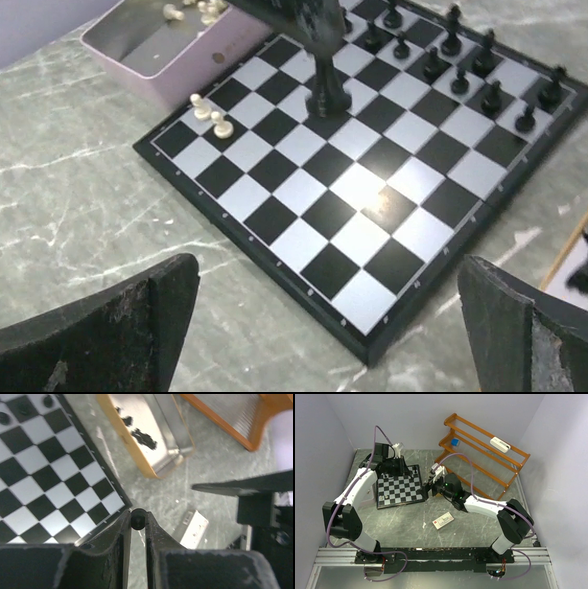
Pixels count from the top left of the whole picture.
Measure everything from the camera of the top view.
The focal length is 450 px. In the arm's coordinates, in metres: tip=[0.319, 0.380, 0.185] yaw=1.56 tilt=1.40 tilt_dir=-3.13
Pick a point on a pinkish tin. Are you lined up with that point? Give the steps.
Pinkish tin: at (155, 40)
Going straight down, the gripper lands at: (367, 370)
Offset right in the image ≈ -0.223 m
Offset up in the image ≈ 0.345 m
Image right, in the arm's axes = (cos(yaw), sin(yaw)) = (cos(1.56), sin(1.56)) = (0.011, 1.000)
Image up, in the arm's axes = (-sin(yaw), cos(yaw)) = (-1.000, 0.011)
Move = offset right × image right + offset up × image up = -0.223 × (0.011, 1.000) + 0.345 × (-1.000, 0.011) = (-0.347, -0.219) m
New position = tip + move = (0.319, 0.380) + (-0.347, -0.219) = (-0.028, 0.161) m
Distance to move = √((-0.347)² + (-0.219)²) = 0.410 m
Lined up (within 0.02 m)? 0.410 ≥ 0.02, so no
